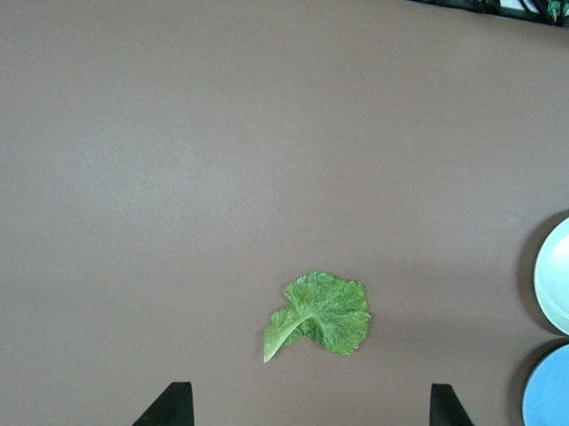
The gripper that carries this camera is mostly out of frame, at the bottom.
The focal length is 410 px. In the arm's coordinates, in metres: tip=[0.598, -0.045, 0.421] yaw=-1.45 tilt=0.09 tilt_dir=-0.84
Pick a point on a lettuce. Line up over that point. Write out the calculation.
Lettuce: at (327, 311)
Going straight down, the gripper lands at: (309, 286)
Error right in the picture ~ 0.025 m
Error up in the picture ~ -0.036 m
Picture right, in the arm's axes = (cos(yaw), sin(yaw)) = (cos(-1.45), sin(-1.45)) = (0.121, -0.993)
Picture up, in the arm's axes = (-sin(yaw), cos(yaw)) = (0.993, 0.121)
Move = error right * picture right + error up * picture up = 0.025 * (0.121, -0.993) + (-0.036) * (0.993, 0.121) = (-0.033, -0.029) m
New position = tip + move = (0.598, -0.045) + (-0.033, -0.029) = (0.565, -0.074) m
Length of the move = sqrt((-0.033)**2 + (-0.029)**2) = 0.044 m
Lined up to begin with (within 0.02 m)? 0.044 >= 0.02, so no
